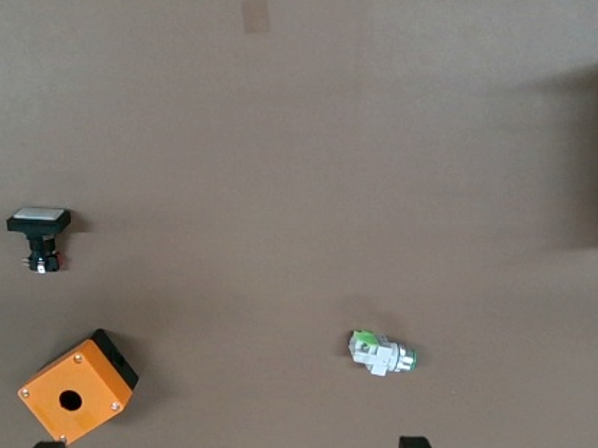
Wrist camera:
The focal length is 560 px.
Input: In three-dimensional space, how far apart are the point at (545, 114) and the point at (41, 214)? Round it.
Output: 19 inches
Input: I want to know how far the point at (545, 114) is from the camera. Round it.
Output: 21 inches
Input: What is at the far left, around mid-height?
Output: A black part with a flat, light-topped head.
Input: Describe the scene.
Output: Three separate parts lie on a plain brownish-grey surface. An orange and black box with a round hole is at the lower left, with a black part that has a flat, light-topped head above it. A small silvery-white fitting with green details lies right of centre, toward the bottom.
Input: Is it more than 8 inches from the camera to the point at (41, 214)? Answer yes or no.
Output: Yes
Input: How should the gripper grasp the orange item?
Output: By its opposite outer sides.
